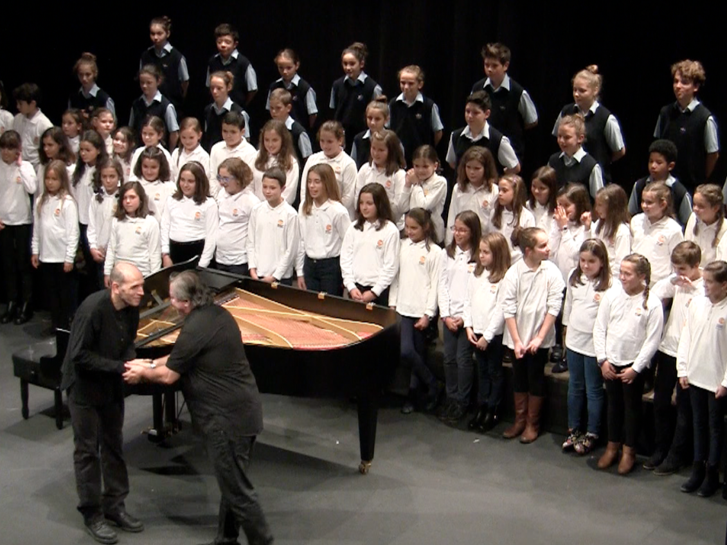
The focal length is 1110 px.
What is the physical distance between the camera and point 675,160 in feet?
24.1

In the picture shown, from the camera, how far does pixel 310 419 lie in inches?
295

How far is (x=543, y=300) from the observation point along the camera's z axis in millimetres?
6959

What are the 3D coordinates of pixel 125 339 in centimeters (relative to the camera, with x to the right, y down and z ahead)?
(-120, 34, 563)

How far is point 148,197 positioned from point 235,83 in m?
1.69

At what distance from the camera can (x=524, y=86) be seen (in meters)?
8.75

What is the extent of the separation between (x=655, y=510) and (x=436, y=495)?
4.04 feet

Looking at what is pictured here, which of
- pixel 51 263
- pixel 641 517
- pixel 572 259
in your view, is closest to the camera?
pixel 641 517

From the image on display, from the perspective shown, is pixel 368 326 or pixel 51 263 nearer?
pixel 368 326

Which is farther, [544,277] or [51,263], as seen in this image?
[51,263]

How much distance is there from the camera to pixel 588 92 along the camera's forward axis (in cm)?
760

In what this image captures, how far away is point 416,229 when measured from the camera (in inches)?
291

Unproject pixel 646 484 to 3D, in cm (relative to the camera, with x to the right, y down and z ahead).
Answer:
(167, 125, 650)

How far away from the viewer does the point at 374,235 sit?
7.51 metres

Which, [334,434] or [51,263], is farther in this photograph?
[51,263]

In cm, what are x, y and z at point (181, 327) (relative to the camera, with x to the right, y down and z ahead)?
(-93, 28, 570)

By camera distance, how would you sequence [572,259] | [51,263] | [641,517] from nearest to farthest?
1. [641,517]
2. [572,259]
3. [51,263]

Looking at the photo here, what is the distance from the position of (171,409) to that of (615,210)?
3084 millimetres

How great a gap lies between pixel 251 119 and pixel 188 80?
2.24ft

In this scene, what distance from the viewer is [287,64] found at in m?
9.21

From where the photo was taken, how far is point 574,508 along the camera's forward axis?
6.21 metres

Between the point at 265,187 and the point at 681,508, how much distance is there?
3.51 meters

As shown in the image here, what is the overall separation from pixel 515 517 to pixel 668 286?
1.76m
